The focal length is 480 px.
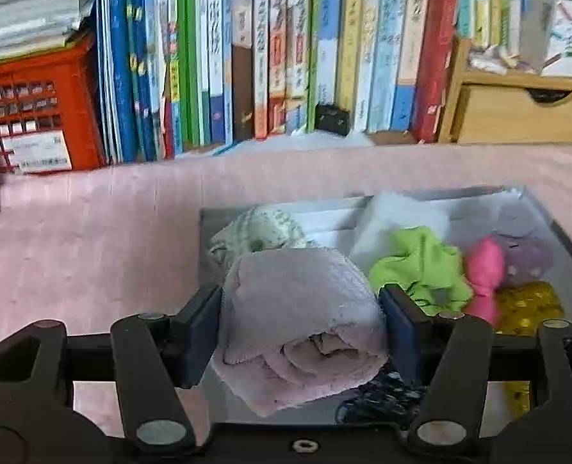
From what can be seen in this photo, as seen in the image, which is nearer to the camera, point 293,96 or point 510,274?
point 510,274

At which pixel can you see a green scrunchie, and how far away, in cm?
(419, 265), 28.0 cm

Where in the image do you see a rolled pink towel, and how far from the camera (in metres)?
(300, 325), 0.127 metres

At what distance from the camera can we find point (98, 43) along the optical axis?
38.6 centimetres

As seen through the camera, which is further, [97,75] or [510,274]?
[97,75]

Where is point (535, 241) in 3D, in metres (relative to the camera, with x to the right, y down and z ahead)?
(0.188, 0.011, 0.329)

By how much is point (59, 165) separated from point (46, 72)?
102 mm

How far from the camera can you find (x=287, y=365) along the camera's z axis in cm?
13.4

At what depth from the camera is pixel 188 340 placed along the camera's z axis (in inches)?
4.11

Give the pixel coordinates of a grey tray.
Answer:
(556, 242)

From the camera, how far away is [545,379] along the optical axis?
7.3cm

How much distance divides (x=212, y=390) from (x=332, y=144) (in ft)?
1.06

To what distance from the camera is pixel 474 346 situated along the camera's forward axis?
87 mm

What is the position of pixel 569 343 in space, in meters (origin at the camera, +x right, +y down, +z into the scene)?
(0.057, 0.024, 0.083)

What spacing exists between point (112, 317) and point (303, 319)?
0.787 ft

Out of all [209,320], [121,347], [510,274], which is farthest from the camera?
[510,274]

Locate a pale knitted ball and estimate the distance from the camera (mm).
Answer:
[257, 230], 316 mm

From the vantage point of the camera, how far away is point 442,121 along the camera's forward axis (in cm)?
50.6

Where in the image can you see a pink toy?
(485, 271)

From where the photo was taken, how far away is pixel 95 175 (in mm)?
435

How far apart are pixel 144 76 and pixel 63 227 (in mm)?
158

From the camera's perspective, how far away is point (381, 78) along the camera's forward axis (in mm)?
499

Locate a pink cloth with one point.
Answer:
(83,237)
